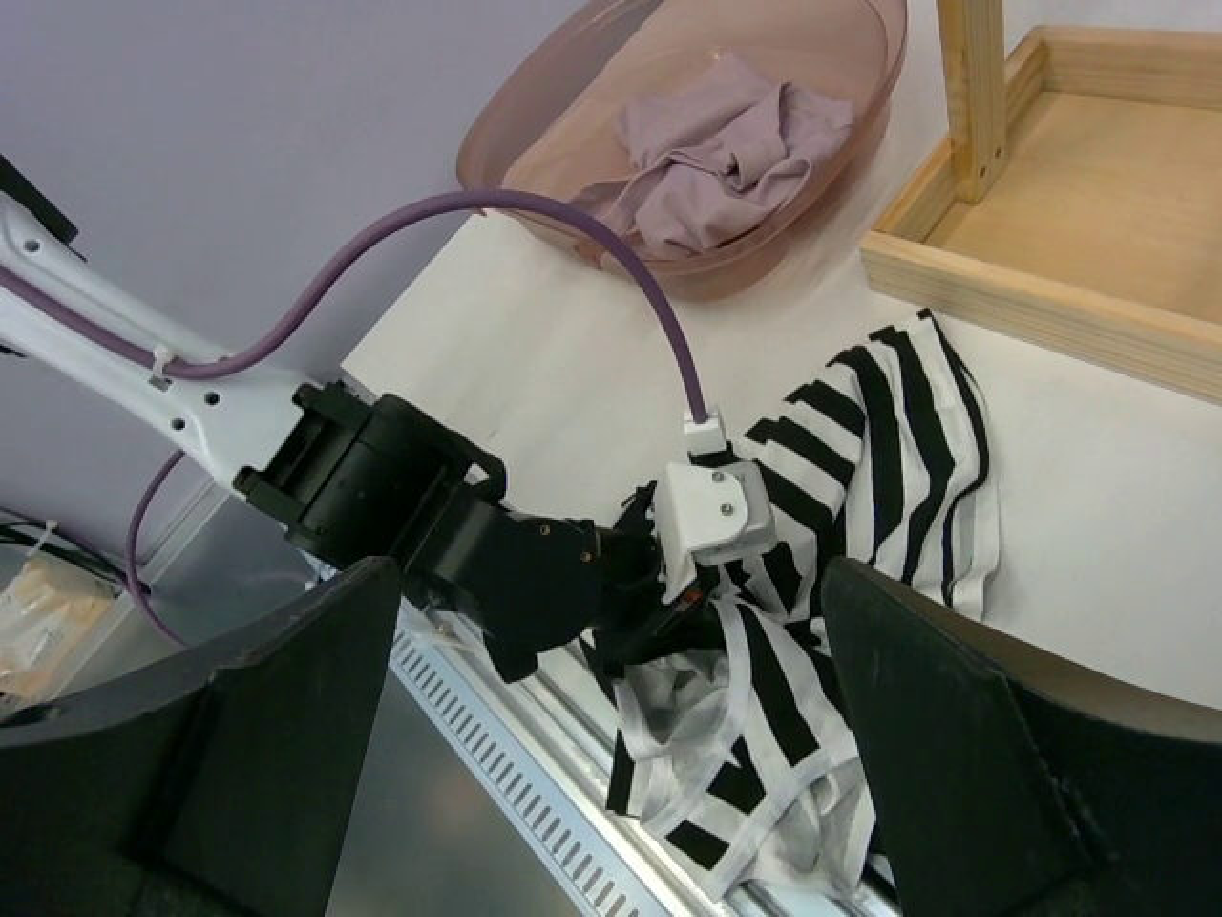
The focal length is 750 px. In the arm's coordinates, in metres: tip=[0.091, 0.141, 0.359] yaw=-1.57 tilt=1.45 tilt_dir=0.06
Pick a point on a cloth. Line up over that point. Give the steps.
Cloth: pixel (736, 768)
Going straight down, the gripper lands at: (889, 804)
Gap right in the picture: about -0.073 m
Gap up in the picture: about 0.018 m
Picture right, in the arm's axes = (cos(yaw), sin(yaw)) = (cos(-1.57), sin(-1.57)) = (0.001, -1.000)
Picture up, in the arm's axes = (-sin(yaw), cos(yaw)) = (1.000, 0.001)
Move = gap right * picture right + gap up * picture up = -0.073 * (0.001, -1.000) + 0.018 * (1.000, 0.001) = (0.018, 0.073) m
Target = tip + move = (0.091, 0.141) + (0.018, 0.073) = (0.109, 0.214) m
Distance to move = sqrt(0.018^2 + 0.073^2) = 0.075 m
Lined up before the move (within 0.02 m)? 0.075 >= 0.02, so no
